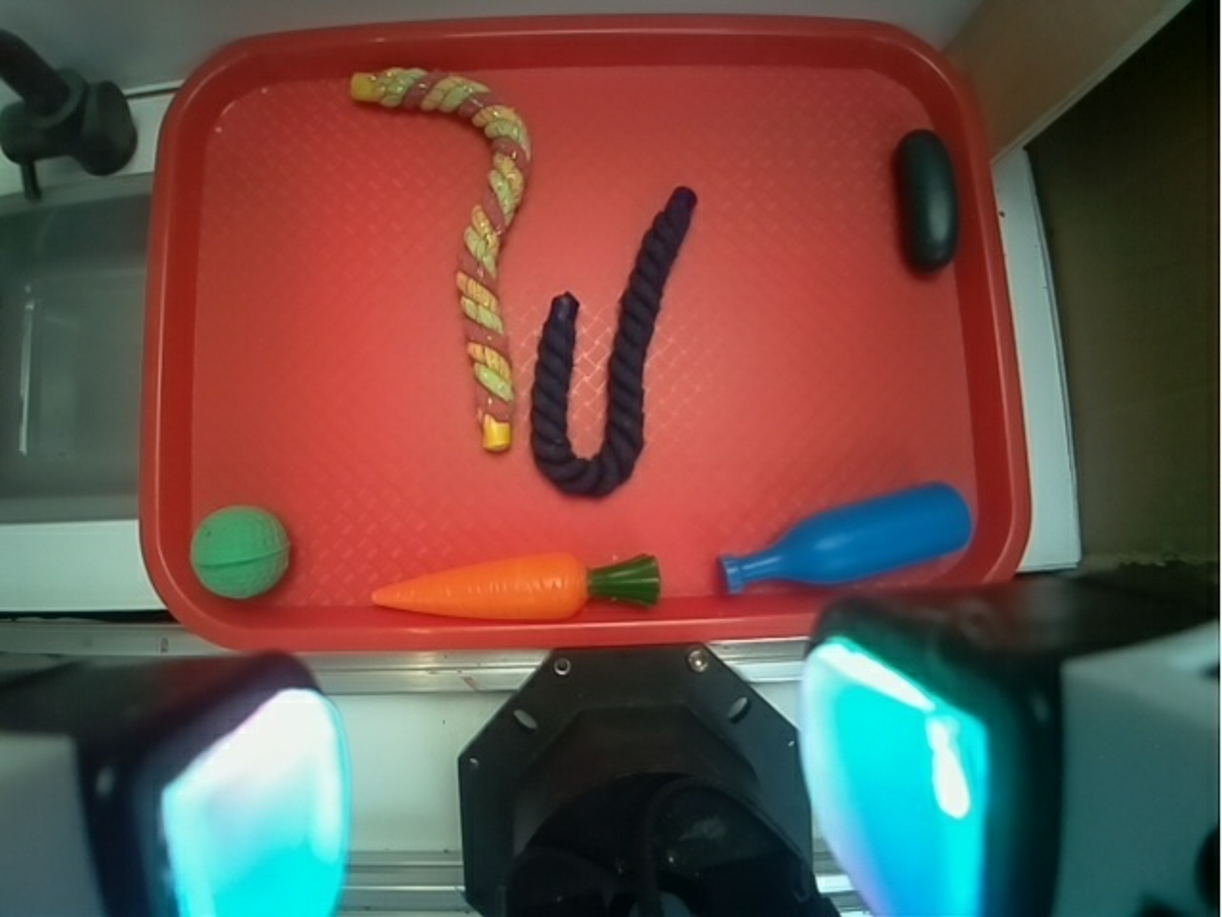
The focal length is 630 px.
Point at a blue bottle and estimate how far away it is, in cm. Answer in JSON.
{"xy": [848, 539], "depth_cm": 27.0}
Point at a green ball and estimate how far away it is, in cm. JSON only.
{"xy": [241, 554], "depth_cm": 27.3}
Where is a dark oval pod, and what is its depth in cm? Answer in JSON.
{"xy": [925, 201], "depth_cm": 29.7}
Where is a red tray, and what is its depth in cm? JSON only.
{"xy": [573, 113], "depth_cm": 31.4}
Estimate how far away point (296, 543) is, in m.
0.293
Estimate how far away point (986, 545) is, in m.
0.289
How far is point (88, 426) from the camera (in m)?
0.298
